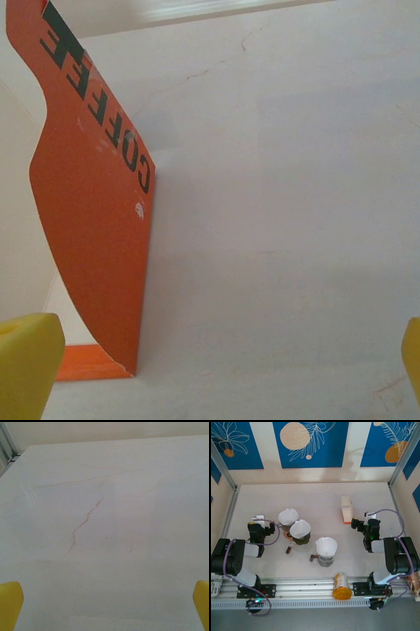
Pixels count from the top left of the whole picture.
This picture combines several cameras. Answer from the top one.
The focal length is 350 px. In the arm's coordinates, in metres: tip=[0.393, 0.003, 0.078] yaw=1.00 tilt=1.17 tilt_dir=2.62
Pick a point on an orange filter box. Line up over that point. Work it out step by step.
Orange filter box: at (93, 219)
Spot straight below the gripper: (249, 390)
Gap right in the image ≈ -0.057 m
Gap up in the image ≈ 0.051 m
Image right, in the arm's axes = (cos(yaw), sin(yaw)) = (cos(1.00), sin(1.00)) = (0.540, 0.841)
Image up, in the arm's axes = (-sin(yaw), cos(yaw)) = (-0.841, 0.540)
Move = gap right · image right + gap up · image up = -0.057 · (0.540, 0.841) + 0.051 · (-0.841, 0.540) = (-0.074, -0.020) m
Target = tip + move = (0.393, 0.003) + (-0.074, -0.020) = (0.319, -0.017) m
Distance to move = √((-0.074)² + (-0.020)²) = 0.077 m
Lined up before the move (within 0.02 m)? 0.077 ≥ 0.02, so no
